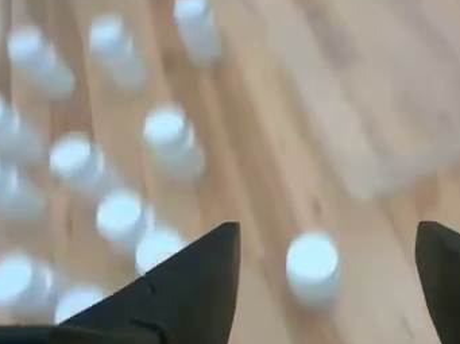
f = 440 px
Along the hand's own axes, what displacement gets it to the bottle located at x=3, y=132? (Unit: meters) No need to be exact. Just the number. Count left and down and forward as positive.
[0.28, 0.06, 0.29]
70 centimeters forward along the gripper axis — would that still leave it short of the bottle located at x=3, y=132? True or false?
False.
